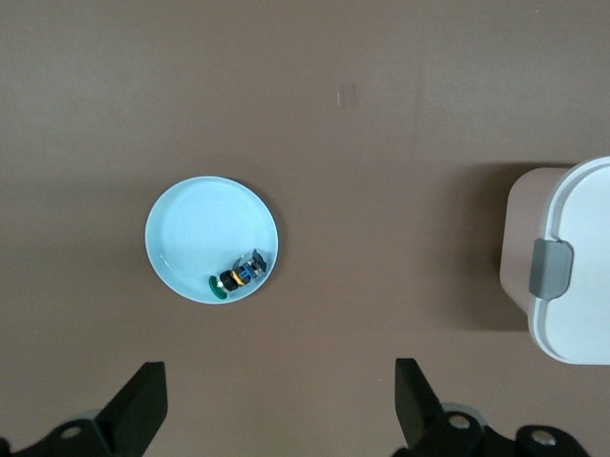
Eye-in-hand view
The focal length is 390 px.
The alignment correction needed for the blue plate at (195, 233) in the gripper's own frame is 151 mm to the left and 10 mm up.
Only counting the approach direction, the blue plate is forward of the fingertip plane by 392 mm.
